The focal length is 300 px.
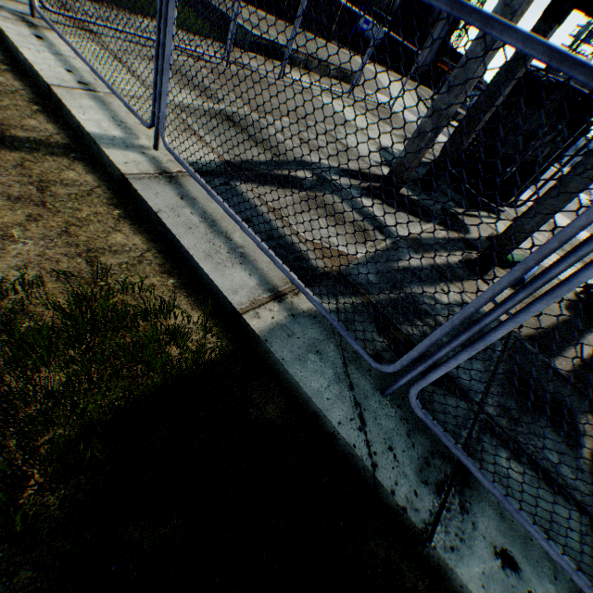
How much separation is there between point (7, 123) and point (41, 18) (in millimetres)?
3387

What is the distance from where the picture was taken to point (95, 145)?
10.8ft

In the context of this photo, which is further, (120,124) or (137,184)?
(120,124)

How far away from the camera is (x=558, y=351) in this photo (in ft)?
14.2

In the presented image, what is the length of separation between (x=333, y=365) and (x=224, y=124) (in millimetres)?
4485

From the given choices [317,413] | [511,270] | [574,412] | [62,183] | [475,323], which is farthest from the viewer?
[574,412]

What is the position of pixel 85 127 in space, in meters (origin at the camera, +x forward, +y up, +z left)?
(3.33, 1.90, 2.37)

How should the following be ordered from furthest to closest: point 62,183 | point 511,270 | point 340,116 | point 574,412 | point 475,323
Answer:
point 340,116 > point 574,412 > point 62,183 > point 475,323 > point 511,270

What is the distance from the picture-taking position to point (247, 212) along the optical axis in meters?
3.50

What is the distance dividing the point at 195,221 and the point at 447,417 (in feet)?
9.88

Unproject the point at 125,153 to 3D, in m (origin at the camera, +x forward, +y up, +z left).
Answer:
(3.31, 1.60, 1.91)

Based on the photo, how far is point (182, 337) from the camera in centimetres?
219

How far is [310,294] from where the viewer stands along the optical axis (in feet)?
8.82

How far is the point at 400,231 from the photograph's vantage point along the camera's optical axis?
4930mm

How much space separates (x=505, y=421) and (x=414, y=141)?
4.39m

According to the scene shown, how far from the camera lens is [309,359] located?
2445 mm

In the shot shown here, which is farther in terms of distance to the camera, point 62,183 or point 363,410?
point 62,183

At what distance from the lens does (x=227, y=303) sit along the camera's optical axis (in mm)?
2555

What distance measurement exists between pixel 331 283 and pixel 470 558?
7.81 ft

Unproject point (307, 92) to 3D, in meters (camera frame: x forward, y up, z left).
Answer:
(9.12, 6.29, -0.33)

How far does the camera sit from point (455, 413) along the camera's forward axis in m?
2.69

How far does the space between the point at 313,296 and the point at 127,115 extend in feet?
11.7

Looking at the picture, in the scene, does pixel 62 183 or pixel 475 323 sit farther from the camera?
pixel 62 183
